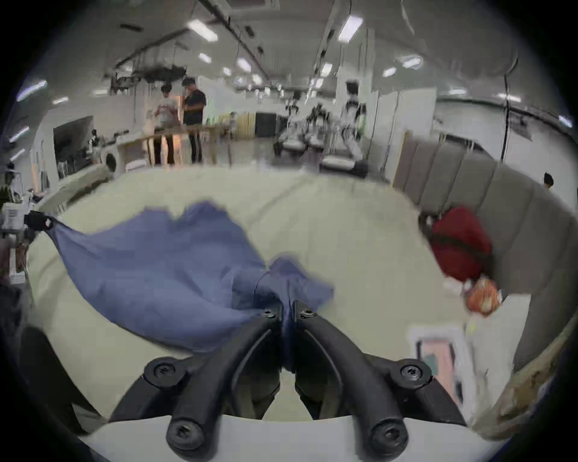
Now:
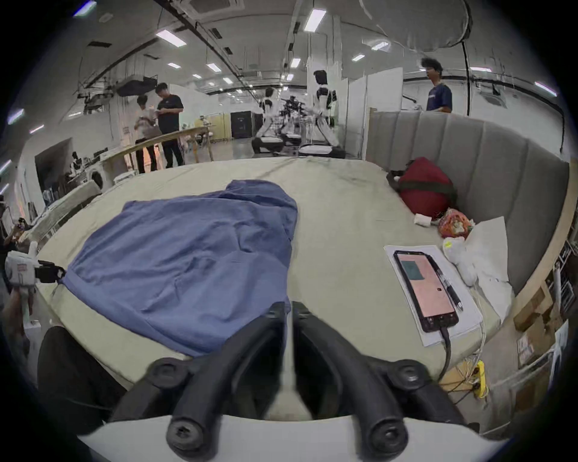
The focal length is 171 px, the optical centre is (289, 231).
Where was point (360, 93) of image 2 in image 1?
[389, 107]
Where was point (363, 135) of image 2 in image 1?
[389, 151]
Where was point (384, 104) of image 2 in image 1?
[415, 125]
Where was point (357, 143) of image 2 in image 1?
[382, 156]
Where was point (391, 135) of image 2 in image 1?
[427, 167]
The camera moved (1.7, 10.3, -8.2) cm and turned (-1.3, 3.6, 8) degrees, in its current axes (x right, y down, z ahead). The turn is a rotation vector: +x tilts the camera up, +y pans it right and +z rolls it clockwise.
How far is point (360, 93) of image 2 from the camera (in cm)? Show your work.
Same point in image 1: (389, 107)
Lens distortion: too large to triangulate
Depth ≈ 244.3 cm
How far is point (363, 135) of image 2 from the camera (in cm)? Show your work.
Same point in image 1: (389, 151)
Lens distortion: too large to triangulate
Depth ≈ 274.4 cm
